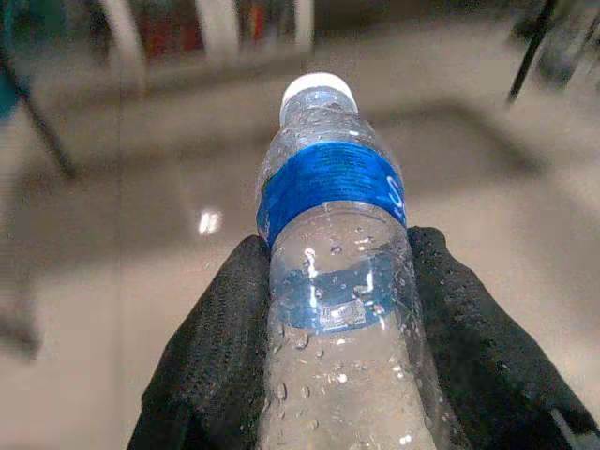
**Estimate how far the point at (277, 297) lies from the point at (460, 302) in the physical scene. (Unit: millimetres)**
about 35 mm

**Checking: how far is the point at (460, 302) from my camera right now? (Unit: millimetres)**
about 66 mm

**Figure out the depth difference between the point at (94, 289) and the closer point at (243, 374)
(Unit: millimetres)**
about 871 mm

**The point at (138, 273) vs the point at (361, 206), which is nearer the lens?**
the point at (361, 206)

**depth from camera for the point at (277, 297)
(Unit: millimetres)**
about 79 mm

**For the log: distance between the point at (94, 289) and the point at (243, 374)? (Unit: millimetres)**
about 1011 mm

